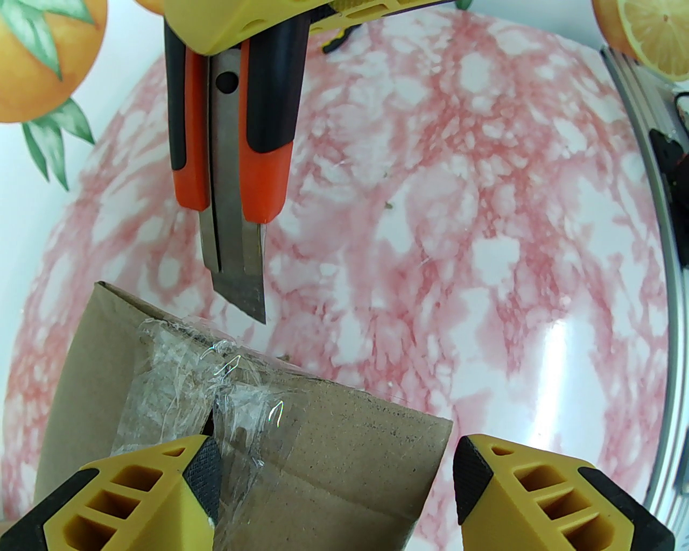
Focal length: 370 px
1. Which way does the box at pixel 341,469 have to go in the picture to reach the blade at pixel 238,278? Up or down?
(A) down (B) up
B
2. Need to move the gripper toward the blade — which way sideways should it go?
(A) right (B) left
B
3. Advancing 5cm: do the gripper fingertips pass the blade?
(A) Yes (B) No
A
